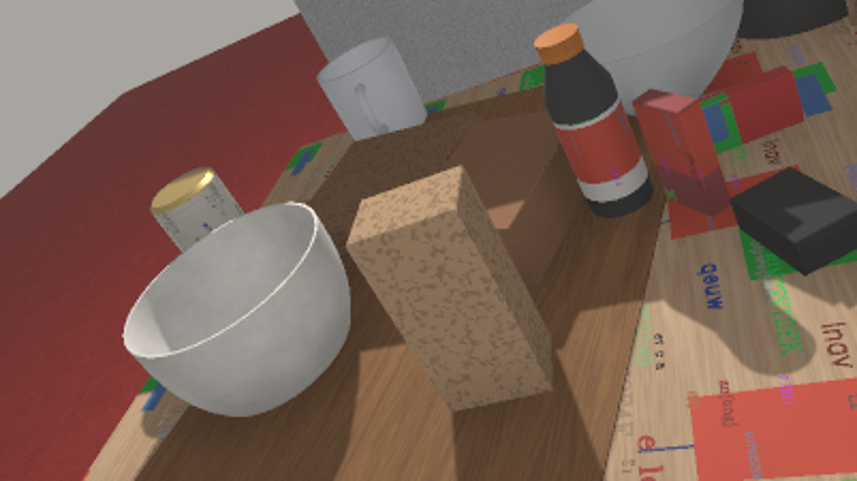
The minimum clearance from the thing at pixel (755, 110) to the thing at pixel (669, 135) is 3 cm.
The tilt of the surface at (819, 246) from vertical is 1°.
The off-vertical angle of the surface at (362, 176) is 90°.
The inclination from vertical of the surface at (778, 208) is 90°.
